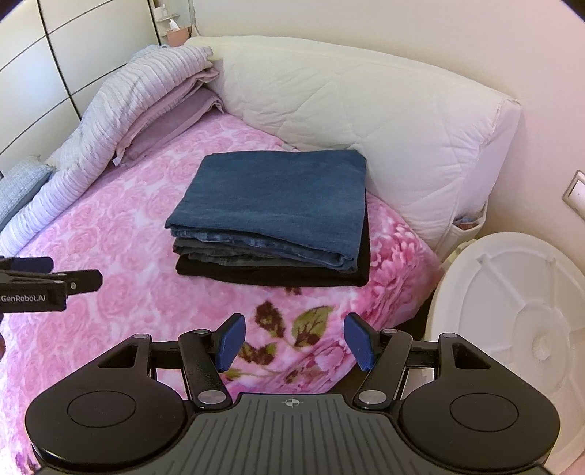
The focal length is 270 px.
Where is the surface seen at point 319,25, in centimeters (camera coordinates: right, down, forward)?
(7.0, -65.9, 57.9)

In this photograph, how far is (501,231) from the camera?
1.727 ft

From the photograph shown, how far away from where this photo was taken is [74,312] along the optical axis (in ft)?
1.562

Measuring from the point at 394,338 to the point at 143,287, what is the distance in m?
0.520

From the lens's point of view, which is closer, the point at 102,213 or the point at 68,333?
the point at 68,333

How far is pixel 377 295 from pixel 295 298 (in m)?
0.135

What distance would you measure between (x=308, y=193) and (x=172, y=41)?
1560 mm

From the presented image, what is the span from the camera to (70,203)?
0.693m

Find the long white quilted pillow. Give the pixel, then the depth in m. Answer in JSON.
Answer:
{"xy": [384, 121], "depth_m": 0.442}

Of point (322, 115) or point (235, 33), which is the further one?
point (235, 33)

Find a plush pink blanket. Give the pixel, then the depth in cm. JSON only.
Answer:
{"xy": [120, 234], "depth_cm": 59.3}

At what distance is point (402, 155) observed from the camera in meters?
0.447

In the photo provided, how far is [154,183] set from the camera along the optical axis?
69.8 cm

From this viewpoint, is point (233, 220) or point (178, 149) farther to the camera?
point (178, 149)

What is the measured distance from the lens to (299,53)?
0.542m

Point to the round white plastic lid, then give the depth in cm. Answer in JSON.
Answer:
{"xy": [519, 329], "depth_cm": 33.6}

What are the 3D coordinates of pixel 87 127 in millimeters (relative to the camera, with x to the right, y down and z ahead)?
(-787, -476, 721)

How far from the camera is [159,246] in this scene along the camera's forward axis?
54.8cm

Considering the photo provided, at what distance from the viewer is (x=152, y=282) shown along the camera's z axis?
1.596 feet

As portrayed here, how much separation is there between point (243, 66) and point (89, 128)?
1.920ft
